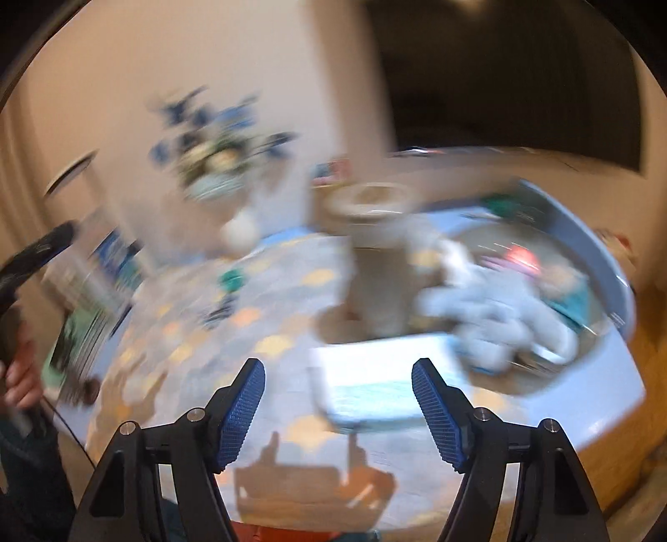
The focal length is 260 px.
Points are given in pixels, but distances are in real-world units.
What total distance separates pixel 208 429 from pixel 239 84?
58.0 cm

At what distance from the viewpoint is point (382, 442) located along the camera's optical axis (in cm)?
24.2

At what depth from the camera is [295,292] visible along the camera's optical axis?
1.463 feet

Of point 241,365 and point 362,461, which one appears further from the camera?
point 241,365

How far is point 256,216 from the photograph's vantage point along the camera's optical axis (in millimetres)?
599

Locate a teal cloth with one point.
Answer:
(577,300)

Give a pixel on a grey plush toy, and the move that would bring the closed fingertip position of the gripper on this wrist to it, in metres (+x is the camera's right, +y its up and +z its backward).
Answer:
[496,309], offset (0.154, 0.023, -0.084)

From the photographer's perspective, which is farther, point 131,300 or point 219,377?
point 131,300

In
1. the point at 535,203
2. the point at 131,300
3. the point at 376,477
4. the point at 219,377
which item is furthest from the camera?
the point at 131,300

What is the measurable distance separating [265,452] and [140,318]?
0.505 m

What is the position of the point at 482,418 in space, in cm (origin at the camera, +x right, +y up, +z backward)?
(4.9, -4.1, -6.9)

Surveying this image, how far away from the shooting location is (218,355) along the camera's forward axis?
1.262ft

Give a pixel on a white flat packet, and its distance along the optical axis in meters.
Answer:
[384,375], 0.244 meters

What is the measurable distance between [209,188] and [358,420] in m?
0.475

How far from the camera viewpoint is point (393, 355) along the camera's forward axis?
0.257 metres

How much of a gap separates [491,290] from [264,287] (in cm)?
38.5

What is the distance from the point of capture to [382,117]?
36.4 cm

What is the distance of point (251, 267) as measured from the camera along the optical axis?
1.752 ft

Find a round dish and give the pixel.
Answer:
(603, 330)

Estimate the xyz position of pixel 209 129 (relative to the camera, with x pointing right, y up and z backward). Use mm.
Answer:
(-259, 339, -399)

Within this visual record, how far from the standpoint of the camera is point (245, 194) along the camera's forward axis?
1.829 ft
